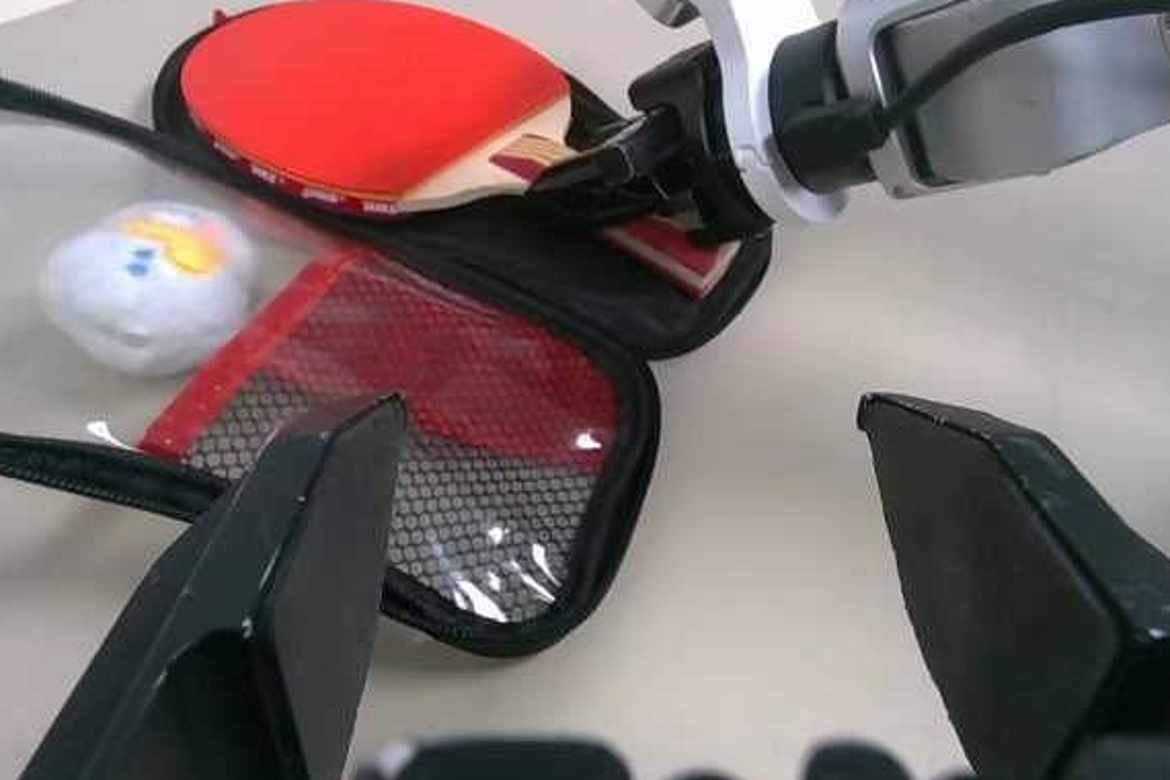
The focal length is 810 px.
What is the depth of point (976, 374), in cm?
28.7
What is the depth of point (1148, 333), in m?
0.32
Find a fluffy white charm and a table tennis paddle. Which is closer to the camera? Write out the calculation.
Fluffy white charm: pixel (148, 290), depth ≈ 23.0 cm
Table tennis paddle: pixel (403, 142), depth ≈ 32.1 cm
Compare the depths: 23.0 < 32.1
Answer: fluffy white charm
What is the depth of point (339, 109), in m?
0.33
